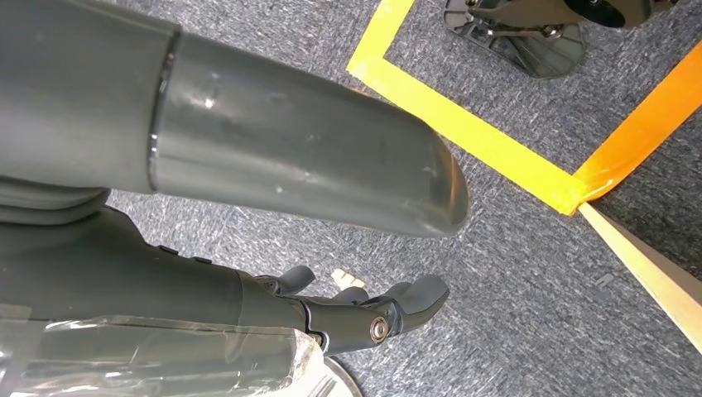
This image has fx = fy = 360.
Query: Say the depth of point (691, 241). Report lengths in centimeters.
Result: 49.5 cm
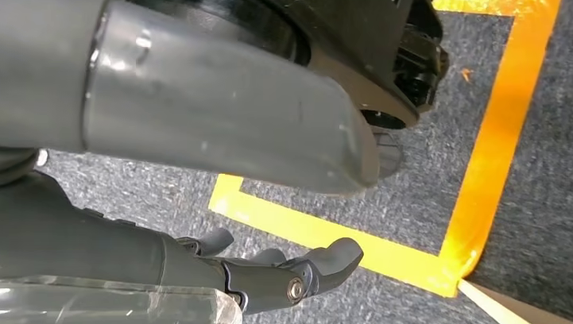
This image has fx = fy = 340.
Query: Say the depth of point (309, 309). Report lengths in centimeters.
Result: 60.3 cm
